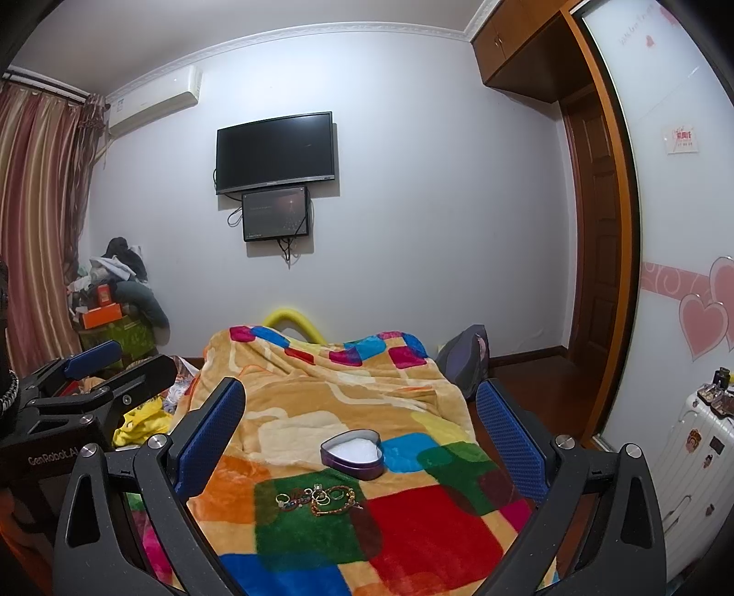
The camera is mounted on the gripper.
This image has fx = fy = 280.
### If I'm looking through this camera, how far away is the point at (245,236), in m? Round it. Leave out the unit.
1.52

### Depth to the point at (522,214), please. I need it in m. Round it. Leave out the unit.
1.62

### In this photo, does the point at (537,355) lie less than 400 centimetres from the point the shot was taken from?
yes

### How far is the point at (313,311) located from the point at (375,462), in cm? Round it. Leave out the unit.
139

